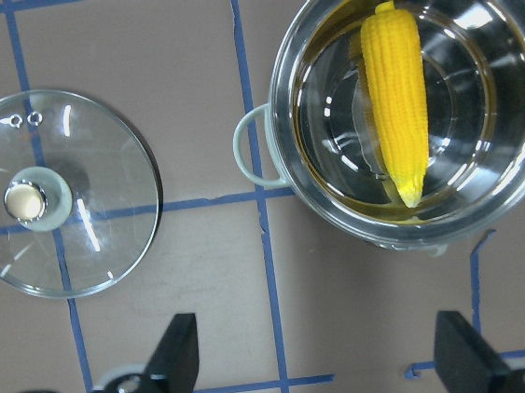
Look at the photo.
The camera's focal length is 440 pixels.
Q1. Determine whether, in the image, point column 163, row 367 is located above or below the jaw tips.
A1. below

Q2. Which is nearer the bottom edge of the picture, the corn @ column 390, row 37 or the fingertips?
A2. the fingertips

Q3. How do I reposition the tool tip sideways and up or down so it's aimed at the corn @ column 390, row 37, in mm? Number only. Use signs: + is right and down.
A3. [74, -149]

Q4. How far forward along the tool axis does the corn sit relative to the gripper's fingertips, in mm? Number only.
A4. 254

